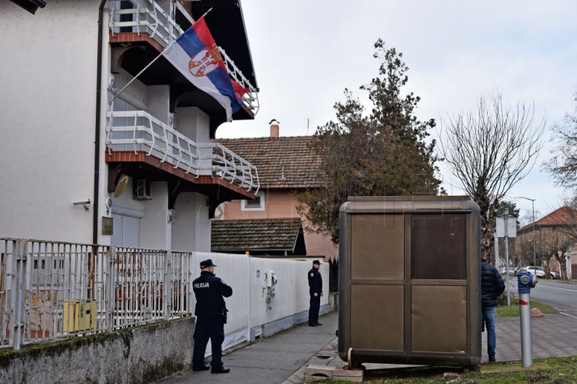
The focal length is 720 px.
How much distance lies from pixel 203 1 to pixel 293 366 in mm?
15002

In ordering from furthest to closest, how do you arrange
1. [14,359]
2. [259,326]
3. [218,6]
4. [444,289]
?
[218,6]
[259,326]
[444,289]
[14,359]

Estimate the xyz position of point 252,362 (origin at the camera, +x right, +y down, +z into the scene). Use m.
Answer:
(-0.63, 2.94, 12.42)

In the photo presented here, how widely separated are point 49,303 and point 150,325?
8.26ft

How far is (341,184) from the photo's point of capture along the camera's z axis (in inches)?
1109

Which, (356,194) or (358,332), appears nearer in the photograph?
(358,332)

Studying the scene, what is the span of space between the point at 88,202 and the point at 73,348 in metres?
8.58

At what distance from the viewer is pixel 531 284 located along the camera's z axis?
34.0 feet

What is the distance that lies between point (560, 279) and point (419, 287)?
75.2 meters

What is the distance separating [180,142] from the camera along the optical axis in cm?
2217

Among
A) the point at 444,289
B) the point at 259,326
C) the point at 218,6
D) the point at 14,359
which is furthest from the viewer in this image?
the point at 218,6

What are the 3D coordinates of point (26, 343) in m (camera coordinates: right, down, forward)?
(-2.70, 1.56, 7.44)

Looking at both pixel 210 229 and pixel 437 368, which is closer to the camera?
pixel 437 368

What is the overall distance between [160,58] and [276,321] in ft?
23.4

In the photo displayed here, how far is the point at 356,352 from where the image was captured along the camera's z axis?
999cm

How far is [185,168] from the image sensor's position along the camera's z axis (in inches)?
779

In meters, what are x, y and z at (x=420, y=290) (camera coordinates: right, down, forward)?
(1.80, 1.35, 9.90)

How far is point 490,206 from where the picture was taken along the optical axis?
25.1 meters

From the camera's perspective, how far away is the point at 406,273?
9.96 metres

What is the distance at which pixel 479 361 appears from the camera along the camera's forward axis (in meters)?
9.77

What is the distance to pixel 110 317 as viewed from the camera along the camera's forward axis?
9.25m

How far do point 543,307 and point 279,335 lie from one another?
10.3 m

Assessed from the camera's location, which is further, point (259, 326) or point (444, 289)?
point (259, 326)
